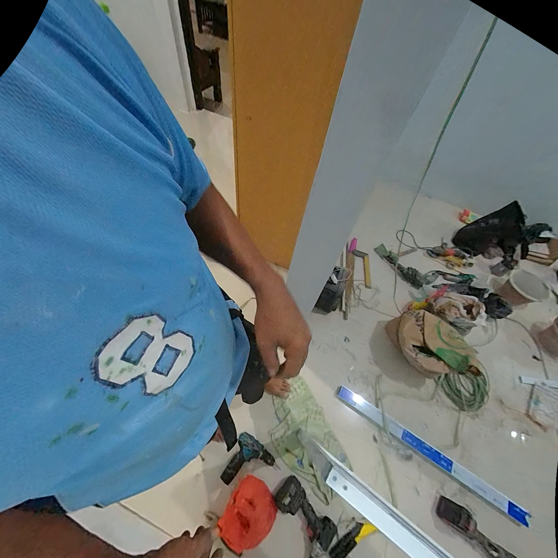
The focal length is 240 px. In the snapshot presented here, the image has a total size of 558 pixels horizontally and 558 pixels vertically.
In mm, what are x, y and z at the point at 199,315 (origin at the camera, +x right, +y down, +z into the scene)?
(-88, 41, 262)

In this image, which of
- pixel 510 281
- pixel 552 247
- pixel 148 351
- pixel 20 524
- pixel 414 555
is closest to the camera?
pixel 148 351

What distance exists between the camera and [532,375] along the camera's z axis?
1342 mm

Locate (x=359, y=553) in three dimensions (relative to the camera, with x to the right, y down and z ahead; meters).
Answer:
(0.317, 1.086, 0.939)

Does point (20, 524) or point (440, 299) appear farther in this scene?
point (440, 299)

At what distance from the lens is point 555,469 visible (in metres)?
1.068

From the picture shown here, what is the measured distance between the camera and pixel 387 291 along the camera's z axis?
1.581 metres

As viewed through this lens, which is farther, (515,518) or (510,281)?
(510,281)

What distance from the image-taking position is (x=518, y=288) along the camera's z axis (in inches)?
62.00

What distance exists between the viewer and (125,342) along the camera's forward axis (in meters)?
0.183

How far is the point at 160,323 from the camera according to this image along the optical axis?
8.17 inches

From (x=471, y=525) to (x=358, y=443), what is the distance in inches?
18.38

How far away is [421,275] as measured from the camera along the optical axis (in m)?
1.628

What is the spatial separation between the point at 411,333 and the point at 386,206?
65.0cm

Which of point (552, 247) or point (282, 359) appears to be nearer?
point (282, 359)

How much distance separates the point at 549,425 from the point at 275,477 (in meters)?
1.382

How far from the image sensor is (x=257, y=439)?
1.096 metres

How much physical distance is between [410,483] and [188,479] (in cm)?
98.5

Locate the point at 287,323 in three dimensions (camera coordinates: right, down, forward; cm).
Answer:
(1.2, 6.6, 35.0)

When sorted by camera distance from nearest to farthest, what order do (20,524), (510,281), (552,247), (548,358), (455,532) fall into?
(20,524)
(455,532)
(548,358)
(510,281)
(552,247)

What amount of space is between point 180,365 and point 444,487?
1433 mm

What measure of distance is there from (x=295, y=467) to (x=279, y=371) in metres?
0.955

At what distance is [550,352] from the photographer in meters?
1.393
